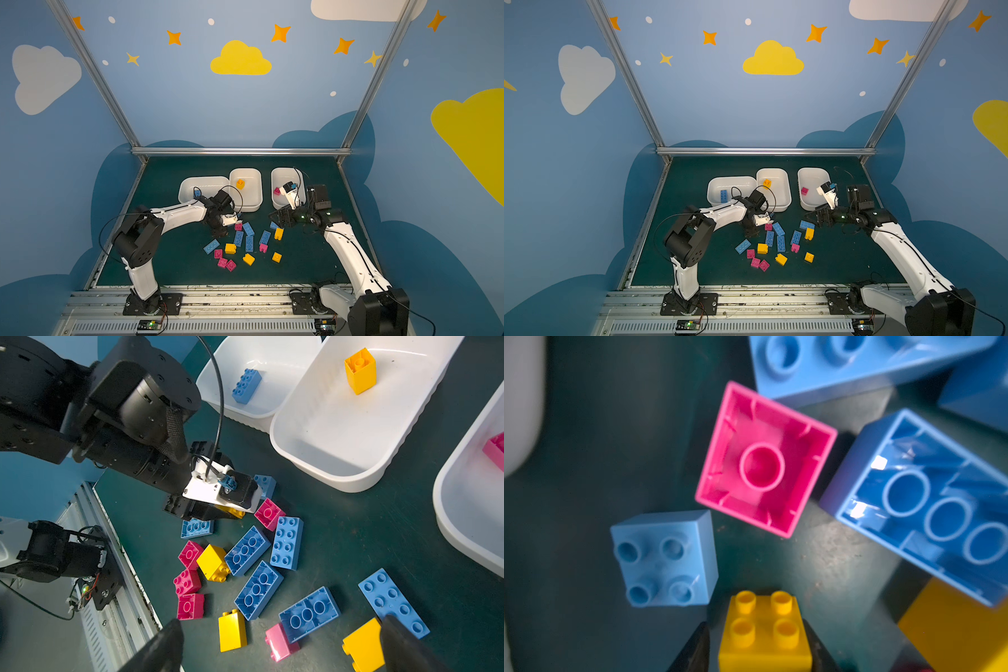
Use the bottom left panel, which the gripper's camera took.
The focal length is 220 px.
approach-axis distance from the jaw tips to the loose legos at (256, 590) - 150 millimeters.
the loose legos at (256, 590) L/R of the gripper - Left.
